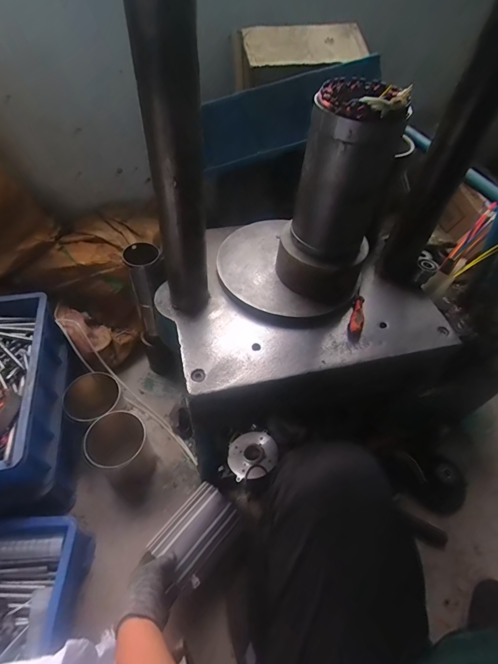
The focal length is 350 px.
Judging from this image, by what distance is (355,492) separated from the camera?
42.4 cm

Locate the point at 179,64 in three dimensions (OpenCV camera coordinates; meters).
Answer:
(-0.068, -0.261, 0.341)

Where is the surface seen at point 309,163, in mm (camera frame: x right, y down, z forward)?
(82, -230, 476)

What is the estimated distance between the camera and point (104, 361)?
97.8cm

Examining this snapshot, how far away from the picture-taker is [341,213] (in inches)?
20.30

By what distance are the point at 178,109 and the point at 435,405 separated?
0.810 m

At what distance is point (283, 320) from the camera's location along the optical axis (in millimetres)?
580

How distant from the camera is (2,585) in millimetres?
648

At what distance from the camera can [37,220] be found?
929 millimetres

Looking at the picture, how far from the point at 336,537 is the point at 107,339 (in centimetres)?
77.7

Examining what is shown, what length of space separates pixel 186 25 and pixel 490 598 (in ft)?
3.482

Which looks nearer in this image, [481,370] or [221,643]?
[221,643]

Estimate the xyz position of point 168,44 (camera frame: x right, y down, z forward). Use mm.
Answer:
(-76, -269, 326)

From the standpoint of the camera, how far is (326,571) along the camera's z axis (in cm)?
40.6

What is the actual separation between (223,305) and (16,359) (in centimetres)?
49.8

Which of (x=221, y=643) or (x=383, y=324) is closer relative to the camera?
(x=383, y=324)

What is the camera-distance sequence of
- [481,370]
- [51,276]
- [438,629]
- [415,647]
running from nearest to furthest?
[415,647]
[438,629]
[481,370]
[51,276]

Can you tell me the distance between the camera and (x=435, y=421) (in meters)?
0.858

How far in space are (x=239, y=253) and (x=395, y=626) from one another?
1.879 ft

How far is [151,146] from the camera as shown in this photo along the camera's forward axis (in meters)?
0.392

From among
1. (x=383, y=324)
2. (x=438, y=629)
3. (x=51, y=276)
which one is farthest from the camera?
(x=51, y=276)

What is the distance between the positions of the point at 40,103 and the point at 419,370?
108.6 cm

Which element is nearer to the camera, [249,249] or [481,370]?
[249,249]
